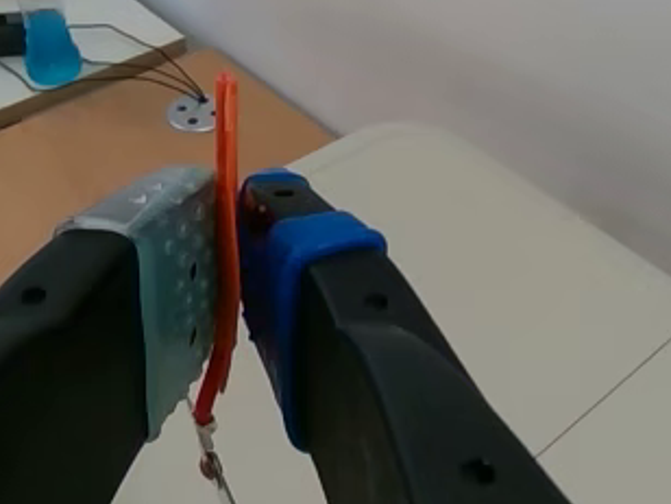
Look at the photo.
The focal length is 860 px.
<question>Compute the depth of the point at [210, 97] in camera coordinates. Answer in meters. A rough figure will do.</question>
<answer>The point at [210, 97] sits about 1.05 meters away.</answer>
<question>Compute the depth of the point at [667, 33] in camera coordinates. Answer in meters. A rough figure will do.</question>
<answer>The point at [667, 33] sits about 0.63 meters away.</answer>
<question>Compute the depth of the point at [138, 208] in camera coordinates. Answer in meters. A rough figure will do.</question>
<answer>The point at [138, 208] sits about 0.11 meters away.</answer>
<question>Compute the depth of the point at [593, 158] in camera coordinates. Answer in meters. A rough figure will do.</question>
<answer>The point at [593, 158] sits about 0.74 meters away.</answer>
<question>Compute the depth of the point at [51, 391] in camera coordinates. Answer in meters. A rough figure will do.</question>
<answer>The point at [51, 391] sits about 0.08 meters away.</answer>
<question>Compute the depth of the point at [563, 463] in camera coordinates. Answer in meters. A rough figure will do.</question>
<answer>The point at [563, 463] sits about 0.47 meters away.</answer>
